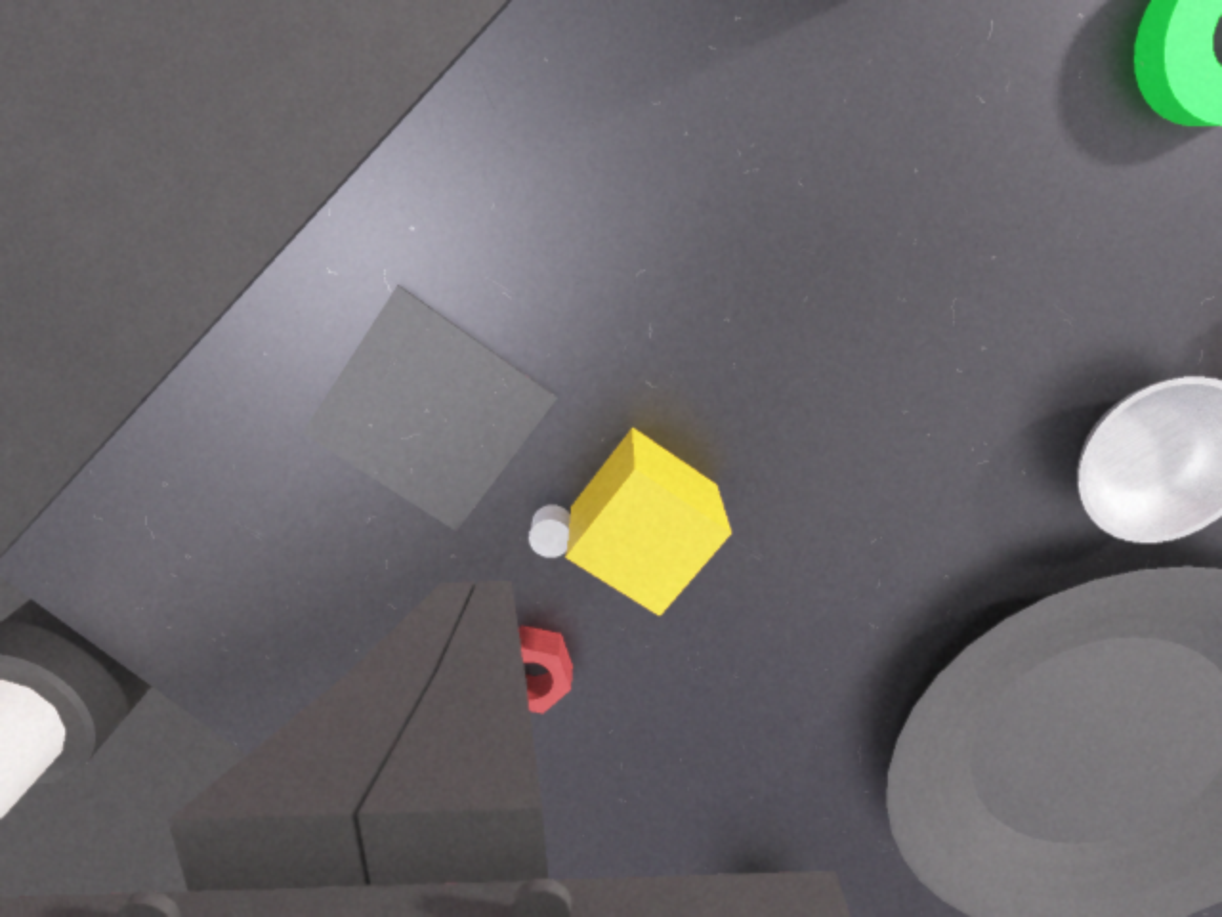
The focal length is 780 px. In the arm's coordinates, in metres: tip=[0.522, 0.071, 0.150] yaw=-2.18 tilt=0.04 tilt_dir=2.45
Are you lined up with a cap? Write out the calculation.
Cap: at (550, 532)
Where the gripper would land: (562, 316)
Offset right in the picture ≈ -0.011 m
Offset up in the picture ≈ -0.103 m
Picture right, in the arm's axes = (cos(yaw), sin(yaw)) = (cos(-2.18), sin(-2.18)) = (-0.572, -0.820)
Picture up, in the arm's axes = (-sin(yaw), cos(yaw)) = (0.820, -0.572)
Move = offset right · picture right + offset up · picture up = -0.011 · (-0.572, -0.820) + (-0.103) · (0.820, -0.572) = (-0.078, 0.068) m
New position = tip + move = (0.522, 0.071) + (-0.078, 0.068) = (0.444, 0.139) m
Distance to move = √((-0.078)² + 0.068²) = 0.103 m
Lined up (within 0.02 m)? 0.103 ≥ 0.02, so no
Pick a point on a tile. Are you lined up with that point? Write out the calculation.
Tile: at (428, 409)
Where the gripper would land: (562, 316)
Offset right in the picture ≈ -0.067 m
Offset up in the picture ≈ -0.042 m
Picture right, in the arm's axes = (cos(yaw), sin(yaw)) = (cos(-2.18), sin(-2.18)) = (-0.572, -0.820)
Picture up, in the arm's axes = (-sin(yaw), cos(yaw)) = (0.820, -0.572)
Move = offset right · picture right + offset up · picture up = -0.067 · (-0.572, -0.820) + (-0.042) · (0.820, -0.572) = (0.004, 0.079) m
New position = tip + move = (0.522, 0.071) + (0.004, 0.079) = (0.526, 0.150) m
Distance to move = √(0.004² + 0.079²) = 0.079 m
Lined up (within 0.02 m)? 0.079 ≥ 0.02, so no
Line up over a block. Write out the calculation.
Block: at (646, 522)
Where the gripper would land: (562, 316)
Offset right in the picture ≈ 0.035 m
Offset up in the picture ≈ -0.082 m
Picture right, in the arm's axes = (cos(yaw), sin(yaw)) = (cos(-2.18), sin(-2.18)) = (-0.572, -0.820)
Picture up, in the arm's axes = (-sin(yaw), cos(yaw)) = (0.820, -0.572)
Move = offset right · picture right + offset up · picture up = 0.035 · (-0.572, -0.820) + (-0.082) · (0.820, -0.572) = (-0.087, 0.018) m
New position = tip + move = (0.522, 0.071) + (-0.087, 0.018) = (0.435, 0.089) m
Distance to move = √((-0.087)² + 0.018²) = 0.089 m
Lined up already (within 0.02 m)? 0.089 ≥ 0.02, so no
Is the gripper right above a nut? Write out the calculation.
Nut: at (554, 658)
Where the gripper would land: (562, 316)
Offset right in the picture ≈ -0.014 m
Offset up in the picture ≈ -0.176 m
Picture right, in the arm's axes = (cos(yaw), sin(yaw)) = (cos(-2.18), sin(-2.18)) = (-0.572, -0.820)
Picture up, in the arm's axes = (-sin(yaw), cos(yaw)) = (0.820, -0.572)
Move = offset right · picture right + offset up · picture up = -0.014 · (-0.572, -0.820) + (-0.176) · (0.820, -0.572) = (-0.136, 0.112) m
New position = tip + move = (0.522, 0.071) + (-0.136, 0.112) = (0.386, 0.183) m
Distance to move = √((-0.136)² + 0.112²) = 0.176 m
Lined up (within 0.02 m)? 0.176 ≥ 0.02, so no
